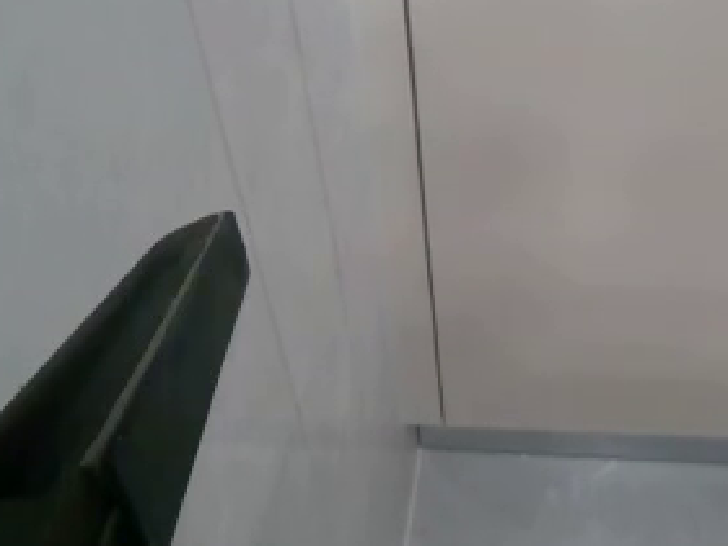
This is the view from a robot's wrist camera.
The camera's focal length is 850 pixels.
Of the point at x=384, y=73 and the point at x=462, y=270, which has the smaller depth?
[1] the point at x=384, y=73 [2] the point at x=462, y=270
[1]

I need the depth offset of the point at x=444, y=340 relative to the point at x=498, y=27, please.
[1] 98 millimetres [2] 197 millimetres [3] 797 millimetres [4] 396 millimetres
[2]

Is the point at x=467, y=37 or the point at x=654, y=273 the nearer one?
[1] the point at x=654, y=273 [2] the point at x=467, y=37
[2]

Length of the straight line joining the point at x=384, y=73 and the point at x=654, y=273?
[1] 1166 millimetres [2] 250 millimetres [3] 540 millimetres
[2]

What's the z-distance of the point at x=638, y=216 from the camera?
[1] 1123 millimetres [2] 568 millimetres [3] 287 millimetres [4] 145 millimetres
[2]

